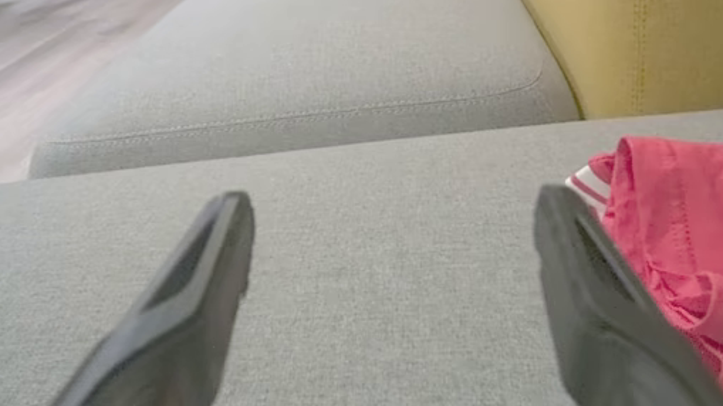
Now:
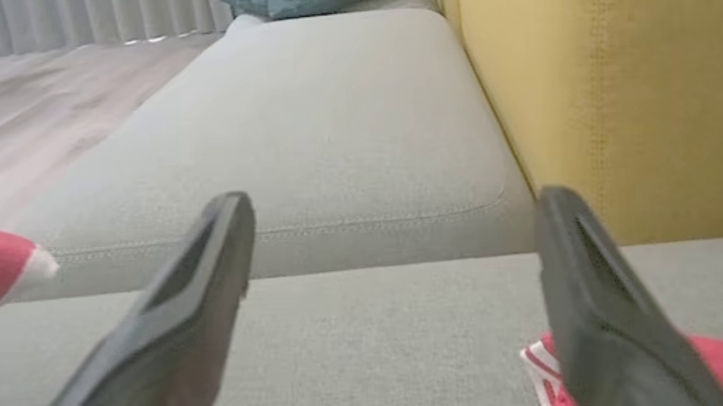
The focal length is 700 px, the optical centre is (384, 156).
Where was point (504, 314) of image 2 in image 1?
[546, 164]
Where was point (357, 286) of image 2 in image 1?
[395, 148]
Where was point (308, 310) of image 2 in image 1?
[348, 166]
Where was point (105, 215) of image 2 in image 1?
[141, 102]
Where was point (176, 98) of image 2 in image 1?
[206, 2]
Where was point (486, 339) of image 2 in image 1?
[528, 184]
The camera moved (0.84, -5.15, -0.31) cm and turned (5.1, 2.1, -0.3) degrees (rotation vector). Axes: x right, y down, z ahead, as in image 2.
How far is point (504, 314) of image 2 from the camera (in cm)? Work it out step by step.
Same point in image 1: (546, 164)
Lens distortion: small
Without the rotation = (546, 164) rotated by (-5.1, -2.1, 0.3) degrees = (520, 227)
Disparity in y = 227 - 314 = -87 px
Pixels from centre = 227 - 156 = 71 px
Depth = (focal length * move down - pixels from centre * move ahead) / disparity = (700 * (-5.15) - 71 * (-0.31)) / (-87) = (-3605 - (-22.01)) / (-87) = -3582.99 / (-87) = 41.2 cm
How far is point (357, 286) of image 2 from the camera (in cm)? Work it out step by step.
Same point in image 1: (395, 148)
Lens distortion: small
Without the rotation = (395, 148) rotated by (-5.1, -2.1, 0.3) degrees = (369, 210)
Disparity in y = 210 - 286 = -76 px
Pixels from centre = 210 - 156 = 54 px
Depth = (focal length * move down - pixels from centre * move ahead) / disparity = (700 * (-5.15) - 54 * (-0.31)) / (-76) = (-3605 - (-16.74)) / (-76) = -3588.26 / (-76) = 47.2 cm
